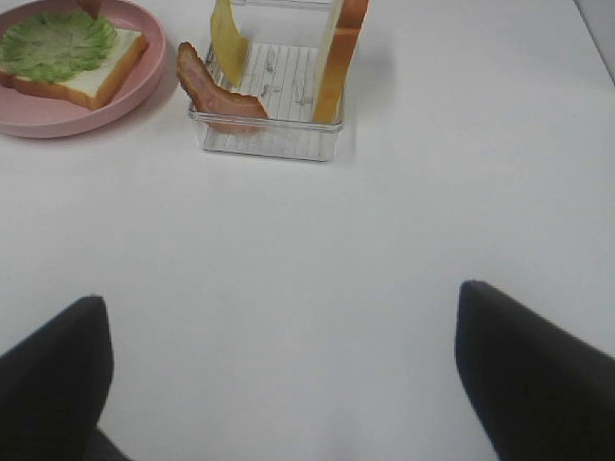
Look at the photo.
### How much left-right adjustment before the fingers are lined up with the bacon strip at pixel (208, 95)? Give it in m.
left: 0.052 m

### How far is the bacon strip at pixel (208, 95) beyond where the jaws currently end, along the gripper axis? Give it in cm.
36.6 cm

